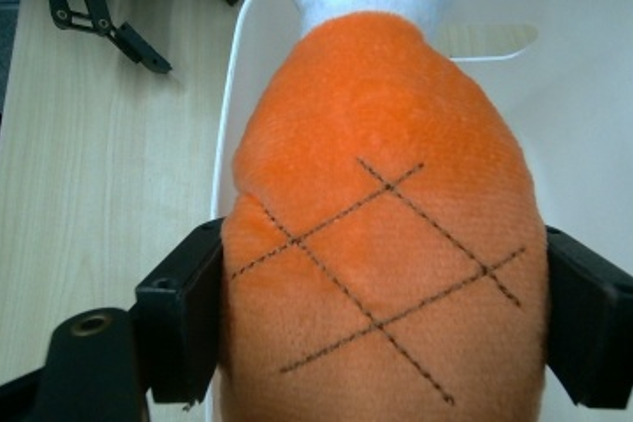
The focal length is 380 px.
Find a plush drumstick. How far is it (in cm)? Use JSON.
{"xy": [385, 203], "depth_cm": 7.0}
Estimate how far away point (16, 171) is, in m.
0.274
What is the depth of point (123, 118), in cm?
28.8
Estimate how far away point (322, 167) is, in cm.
7.3
